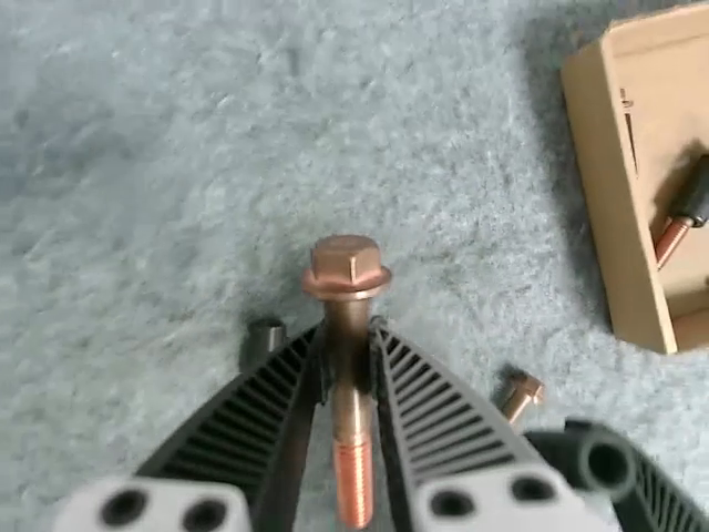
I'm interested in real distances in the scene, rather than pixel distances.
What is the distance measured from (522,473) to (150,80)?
228 mm

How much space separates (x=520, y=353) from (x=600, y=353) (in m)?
0.045

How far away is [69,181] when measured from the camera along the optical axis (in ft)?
0.754

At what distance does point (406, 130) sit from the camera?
0.808ft

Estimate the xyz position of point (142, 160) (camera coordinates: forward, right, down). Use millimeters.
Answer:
(233, -99, -49)

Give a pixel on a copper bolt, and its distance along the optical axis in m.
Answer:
(346, 269), 0.117 m

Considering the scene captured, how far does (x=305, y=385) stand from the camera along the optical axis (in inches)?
4.45

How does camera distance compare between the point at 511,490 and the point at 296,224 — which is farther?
the point at 296,224

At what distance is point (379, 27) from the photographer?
0.241 meters

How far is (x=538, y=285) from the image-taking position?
0.852 feet

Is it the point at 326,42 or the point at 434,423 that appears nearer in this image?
the point at 434,423

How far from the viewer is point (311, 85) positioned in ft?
0.786

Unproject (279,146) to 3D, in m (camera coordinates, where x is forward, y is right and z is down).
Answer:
(0.240, -0.036, -0.057)

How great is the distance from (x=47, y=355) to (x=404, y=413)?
0.207 meters

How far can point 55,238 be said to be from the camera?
0.231 meters

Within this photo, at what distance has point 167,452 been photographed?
0.284 ft

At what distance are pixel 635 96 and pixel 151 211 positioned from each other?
24.8 centimetres
